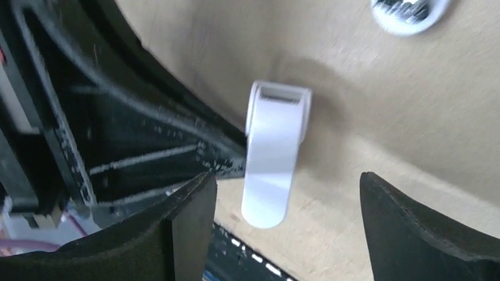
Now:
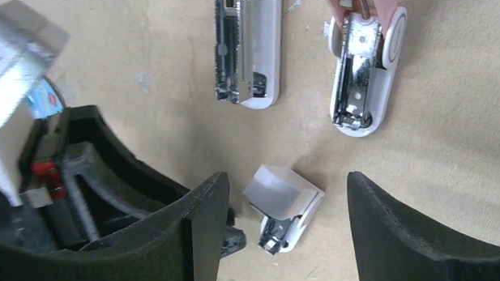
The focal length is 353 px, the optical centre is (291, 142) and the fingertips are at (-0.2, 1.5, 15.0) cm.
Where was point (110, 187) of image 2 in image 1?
[76, 39]
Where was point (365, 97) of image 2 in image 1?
out of view
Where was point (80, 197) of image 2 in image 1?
[31, 40]
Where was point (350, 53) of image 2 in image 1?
out of view
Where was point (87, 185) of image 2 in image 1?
[40, 25]
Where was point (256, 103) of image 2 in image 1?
out of view
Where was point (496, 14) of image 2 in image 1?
out of view
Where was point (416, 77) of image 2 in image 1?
out of view
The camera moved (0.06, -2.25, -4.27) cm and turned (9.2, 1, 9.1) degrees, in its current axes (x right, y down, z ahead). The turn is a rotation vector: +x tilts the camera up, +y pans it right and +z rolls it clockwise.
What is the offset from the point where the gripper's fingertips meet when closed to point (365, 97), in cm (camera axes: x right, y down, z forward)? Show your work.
Same point in image 1: out of view, so can't triangulate
Estimated depth ≈ 16.6 cm
Right of the camera = (x − centre x) × depth ÷ focal length = (365 − 291) × 16.6 ÷ 353 = 3.5 cm
Down from the camera = (y − centre y) × depth ÷ focal length = (97 − 142) × 16.6 ÷ 353 = -2.1 cm
From the fingertips = (right, down, depth) − fingertips = (3.5, -2.1, 16.6) − (-0.2, 1.5, 15.0) = (3.7, -3.6, 1.6) cm
Between the fingers? no
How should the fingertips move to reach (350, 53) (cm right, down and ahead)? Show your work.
Same point in image 1: out of view, so can't triangulate
Estimated depth ≈ 15.8 cm
Right of the camera = (x − centre x) × depth ÷ focal length = (350 − 291) × 15.8 ÷ 353 = 2.6 cm
Down from the camera = (y − centre y) × depth ÷ focal length = (53 − 142) × 15.8 ÷ 353 = -4.0 cm
From the fingertips = (right, down, depth) − fingertips = (2.6, -4.0, 15.8) − (-0.2, 1.5, 15.0) = (2.8, -5.5, 0.8) cm
Between the fingers? no
